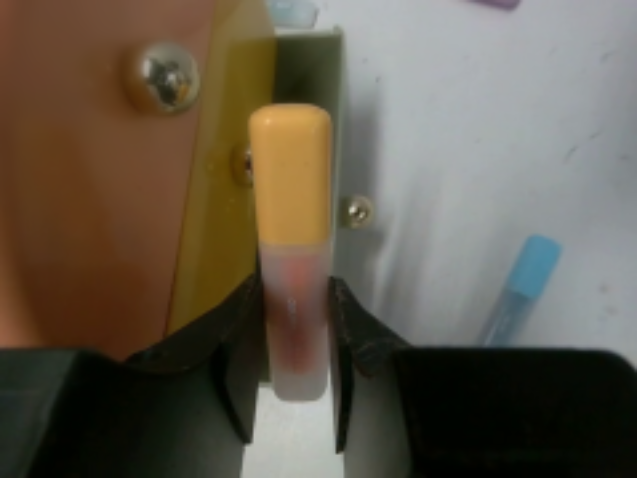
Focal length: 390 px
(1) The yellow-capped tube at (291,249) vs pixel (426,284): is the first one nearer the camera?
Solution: yep
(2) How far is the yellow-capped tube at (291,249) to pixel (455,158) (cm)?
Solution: 22.8 cm
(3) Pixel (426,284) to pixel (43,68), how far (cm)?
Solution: 26.1 cm
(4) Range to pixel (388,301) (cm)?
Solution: 29.6 cm
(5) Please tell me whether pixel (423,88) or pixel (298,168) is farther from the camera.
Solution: pixel (423,88)
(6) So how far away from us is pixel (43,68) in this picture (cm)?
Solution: 9.4 cm
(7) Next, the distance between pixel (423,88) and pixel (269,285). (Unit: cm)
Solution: 26.1 cm
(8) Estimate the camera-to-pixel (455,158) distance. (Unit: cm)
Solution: 30.8 cm
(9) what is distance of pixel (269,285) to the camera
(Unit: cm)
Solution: 13.4 cm
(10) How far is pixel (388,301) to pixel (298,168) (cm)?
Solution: 20.3 cm
